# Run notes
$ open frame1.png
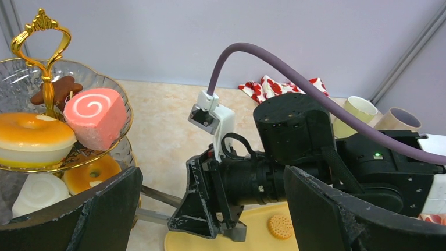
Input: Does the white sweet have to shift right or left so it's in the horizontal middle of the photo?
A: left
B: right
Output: B
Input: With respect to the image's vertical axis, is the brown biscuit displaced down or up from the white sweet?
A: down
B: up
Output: B
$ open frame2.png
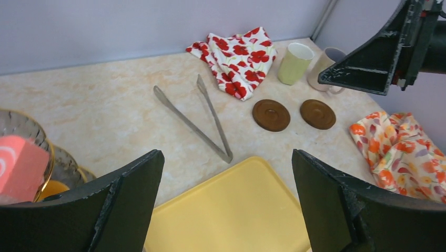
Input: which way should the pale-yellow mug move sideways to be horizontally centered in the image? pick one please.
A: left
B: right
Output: A
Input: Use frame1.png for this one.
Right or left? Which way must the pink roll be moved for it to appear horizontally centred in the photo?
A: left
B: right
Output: B
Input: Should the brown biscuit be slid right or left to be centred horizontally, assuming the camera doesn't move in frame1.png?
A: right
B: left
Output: A
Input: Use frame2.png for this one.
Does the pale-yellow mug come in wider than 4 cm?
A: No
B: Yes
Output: B
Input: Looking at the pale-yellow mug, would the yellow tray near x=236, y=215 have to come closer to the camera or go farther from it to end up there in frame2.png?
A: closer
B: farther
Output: B
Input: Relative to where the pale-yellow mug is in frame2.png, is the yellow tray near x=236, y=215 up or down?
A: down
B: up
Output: A
